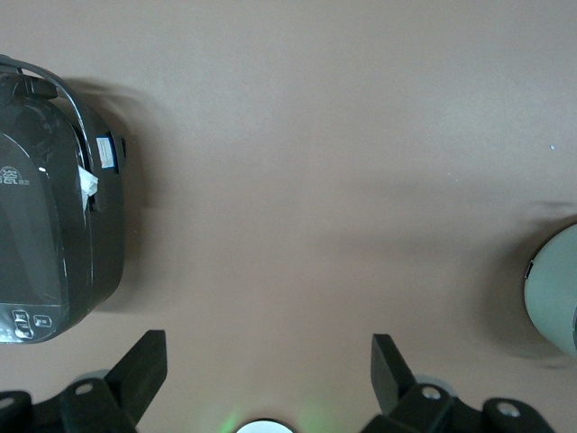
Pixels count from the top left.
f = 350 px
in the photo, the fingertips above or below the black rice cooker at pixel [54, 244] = Below.
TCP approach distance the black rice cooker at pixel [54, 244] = 11.4 in.
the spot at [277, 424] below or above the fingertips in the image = Below.
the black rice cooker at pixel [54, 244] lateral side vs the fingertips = Left.
